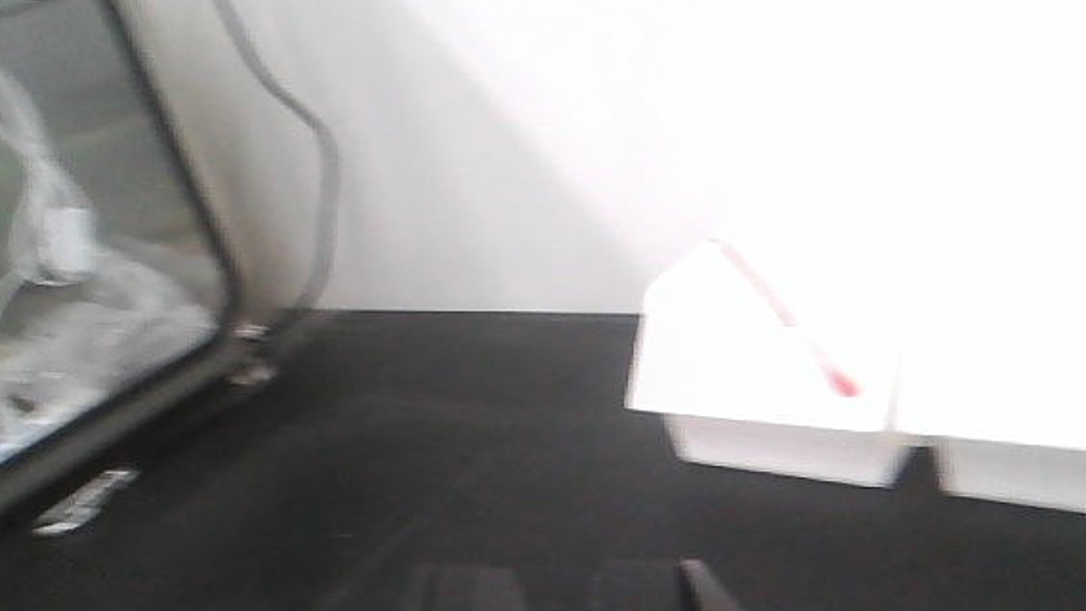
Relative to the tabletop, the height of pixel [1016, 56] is 0.17 m.
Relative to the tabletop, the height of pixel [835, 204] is 0.10 m.
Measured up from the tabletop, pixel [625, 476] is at 0.00 m.
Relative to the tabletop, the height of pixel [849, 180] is 0.11 m.
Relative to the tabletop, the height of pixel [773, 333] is 0.05 m.
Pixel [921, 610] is 0.00 m above the tabletop.
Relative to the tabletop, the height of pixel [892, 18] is 0.21 m.
